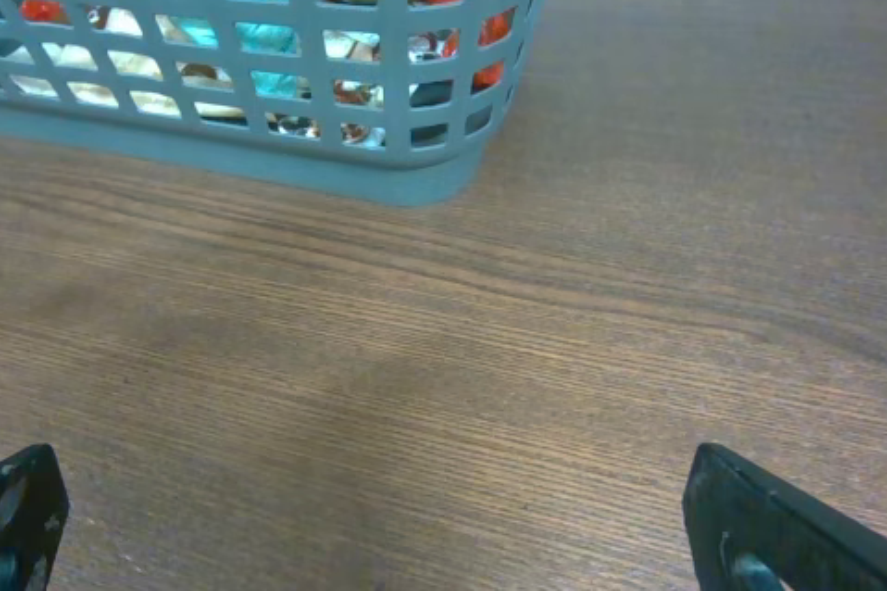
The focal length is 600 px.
Should the hand be moved left or right to match up with the basket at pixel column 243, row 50?
A: right
B: left
B
How far forward until the jaws are level with the basket?
A: 7.4 inches
B: 11.1 inches
A
